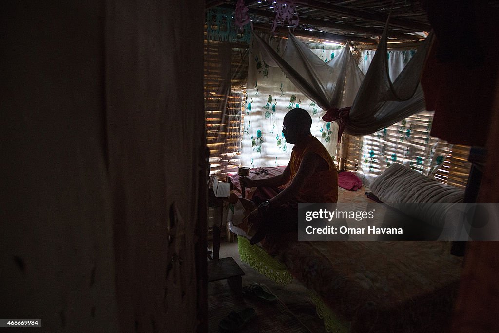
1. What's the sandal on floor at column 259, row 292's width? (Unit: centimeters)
9.4cm, roughly.
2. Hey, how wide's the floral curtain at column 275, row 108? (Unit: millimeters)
Roughly 898mm.
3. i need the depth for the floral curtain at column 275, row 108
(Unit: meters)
About 3.553m.
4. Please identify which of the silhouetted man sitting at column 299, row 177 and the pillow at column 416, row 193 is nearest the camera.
The silhouetted man sitting is closest.
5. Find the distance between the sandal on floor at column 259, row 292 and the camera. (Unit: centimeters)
That's 260.5cm.
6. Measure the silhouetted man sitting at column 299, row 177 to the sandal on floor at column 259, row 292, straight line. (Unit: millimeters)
Around 916mm, point to point.
